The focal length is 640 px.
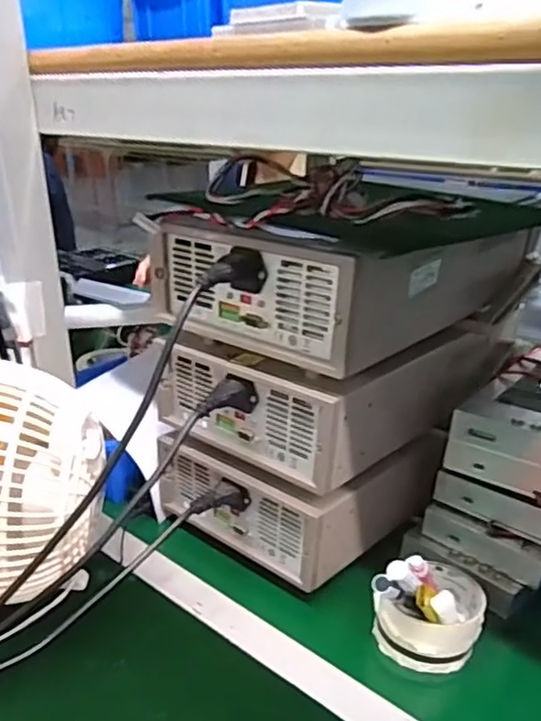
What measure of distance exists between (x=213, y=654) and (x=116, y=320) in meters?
0.354

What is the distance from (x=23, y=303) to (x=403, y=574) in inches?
16.49

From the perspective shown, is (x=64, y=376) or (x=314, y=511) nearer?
(x=314, y=511)

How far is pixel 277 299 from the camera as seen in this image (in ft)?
1.770

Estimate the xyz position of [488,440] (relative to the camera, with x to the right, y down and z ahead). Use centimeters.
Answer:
(19.3, 7.7, 59.2)

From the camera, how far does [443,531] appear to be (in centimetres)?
63.9

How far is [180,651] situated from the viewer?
1.687ft

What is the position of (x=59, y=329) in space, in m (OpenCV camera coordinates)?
(-0.212, -0.026, 0.645)

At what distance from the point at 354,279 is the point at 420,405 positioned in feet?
0.750

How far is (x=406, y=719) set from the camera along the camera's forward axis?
462 mm

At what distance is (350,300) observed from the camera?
1.591 ft

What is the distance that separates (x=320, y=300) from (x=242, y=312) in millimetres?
81

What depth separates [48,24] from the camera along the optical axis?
688mm

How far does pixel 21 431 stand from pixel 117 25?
0.452m

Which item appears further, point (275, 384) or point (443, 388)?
point (443, 388)

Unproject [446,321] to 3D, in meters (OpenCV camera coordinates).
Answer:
(0.157, -0.027, 0.626)

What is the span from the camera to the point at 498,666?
0.631 meters

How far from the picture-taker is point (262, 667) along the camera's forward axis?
50.2cm

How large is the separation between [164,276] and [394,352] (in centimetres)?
21.9

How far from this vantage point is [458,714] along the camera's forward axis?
0.630 metres

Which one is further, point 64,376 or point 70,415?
point 64,376
